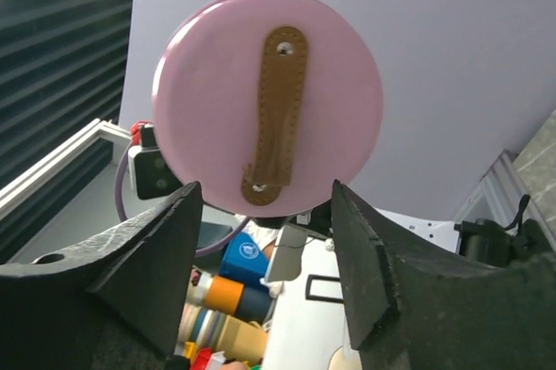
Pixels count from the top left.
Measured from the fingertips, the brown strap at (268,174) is 0.016 metres away.
